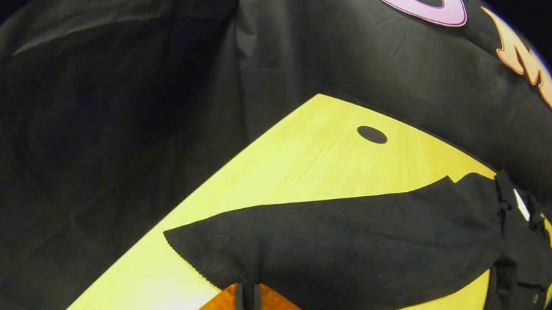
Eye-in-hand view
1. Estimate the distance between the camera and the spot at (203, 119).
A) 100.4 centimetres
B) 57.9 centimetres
B
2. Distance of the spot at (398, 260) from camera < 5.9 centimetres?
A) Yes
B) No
B
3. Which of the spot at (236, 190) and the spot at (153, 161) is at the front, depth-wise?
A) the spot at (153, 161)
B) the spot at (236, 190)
B
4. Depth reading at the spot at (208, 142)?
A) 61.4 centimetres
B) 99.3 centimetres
A
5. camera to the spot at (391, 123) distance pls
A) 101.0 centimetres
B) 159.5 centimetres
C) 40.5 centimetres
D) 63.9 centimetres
C
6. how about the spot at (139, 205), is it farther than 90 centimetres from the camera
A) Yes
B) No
B
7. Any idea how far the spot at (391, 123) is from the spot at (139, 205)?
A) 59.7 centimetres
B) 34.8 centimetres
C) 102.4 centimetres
A
